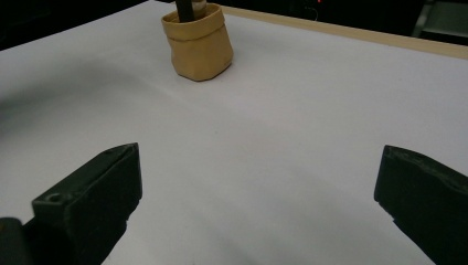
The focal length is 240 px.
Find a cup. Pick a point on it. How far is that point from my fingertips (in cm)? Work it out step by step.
Where the fingertips would meet: pixel (252, 146), depth ≈ 11.2 cm
Cup: pixel (199, 46), depth ≈ 28.9 cm
Ahead = object depth - fingertip depth = 28.9 - 11.2 = 17.7 cm
Right of the fingertips ≈ -5.0 cm
Down from the fingertips ≈ -10.9 cm
Distance = √(ahead² + right² + down²) = √(17.7² + (-5.0)² + (-10.9)²) = 21.4 cm
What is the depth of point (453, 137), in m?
0.20
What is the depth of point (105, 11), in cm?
64.7
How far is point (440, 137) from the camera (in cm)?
20.6
